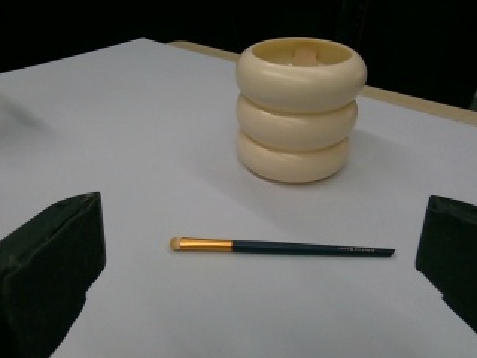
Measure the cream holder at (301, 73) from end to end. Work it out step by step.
Actual span: about 9.5 cm
Edges: (236, 110), (357, 110)
Span in the image = 357 - 236 = 121 px
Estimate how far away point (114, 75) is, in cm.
51.4
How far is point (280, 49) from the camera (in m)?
0.292
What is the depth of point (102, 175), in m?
0.300
